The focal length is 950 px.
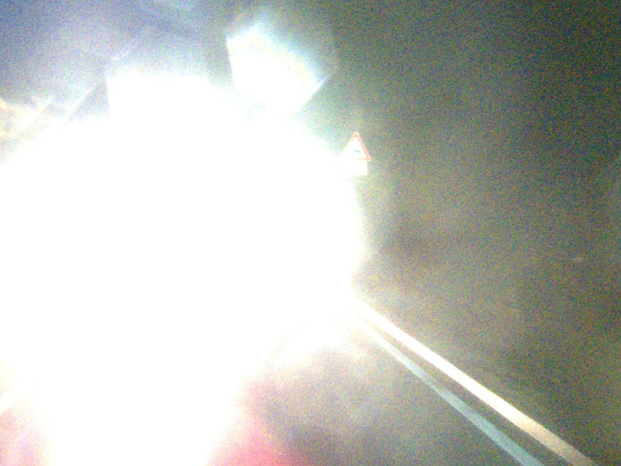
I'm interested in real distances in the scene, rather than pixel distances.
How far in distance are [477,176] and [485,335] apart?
30.2 feet

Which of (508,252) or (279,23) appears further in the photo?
(279,23)

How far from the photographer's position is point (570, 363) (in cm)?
992

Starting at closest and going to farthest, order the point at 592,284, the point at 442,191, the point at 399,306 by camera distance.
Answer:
the point at 592,284
the point at 399,306
the point at 442,191

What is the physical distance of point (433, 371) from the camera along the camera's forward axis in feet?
29.4

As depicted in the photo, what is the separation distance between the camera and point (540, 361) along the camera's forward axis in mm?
10001

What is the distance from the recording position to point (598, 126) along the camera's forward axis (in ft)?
51.5

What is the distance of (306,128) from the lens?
24.5 meters

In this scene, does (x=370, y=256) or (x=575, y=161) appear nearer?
(x=575, y=161)

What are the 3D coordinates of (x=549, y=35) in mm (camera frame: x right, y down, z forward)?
(3853, -3044, 15624)

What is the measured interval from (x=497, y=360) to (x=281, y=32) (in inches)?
974

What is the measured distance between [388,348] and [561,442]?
4.40 m

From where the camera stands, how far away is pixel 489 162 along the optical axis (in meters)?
19.4

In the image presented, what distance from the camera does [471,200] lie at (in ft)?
69.7

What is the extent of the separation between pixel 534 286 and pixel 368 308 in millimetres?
2311

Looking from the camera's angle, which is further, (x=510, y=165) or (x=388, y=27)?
(x=388, y=27)

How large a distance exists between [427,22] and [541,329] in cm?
1400

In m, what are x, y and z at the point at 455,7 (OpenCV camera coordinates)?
(3.48, -5.18, 23.10)

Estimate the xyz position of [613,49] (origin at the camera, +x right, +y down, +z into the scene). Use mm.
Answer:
(4433, -2566, 14274)

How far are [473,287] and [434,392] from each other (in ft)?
22.7

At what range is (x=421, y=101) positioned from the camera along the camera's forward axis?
24307 mm

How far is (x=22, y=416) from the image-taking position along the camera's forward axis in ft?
23.3

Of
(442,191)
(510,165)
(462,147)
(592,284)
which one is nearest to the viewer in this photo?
(592,284)
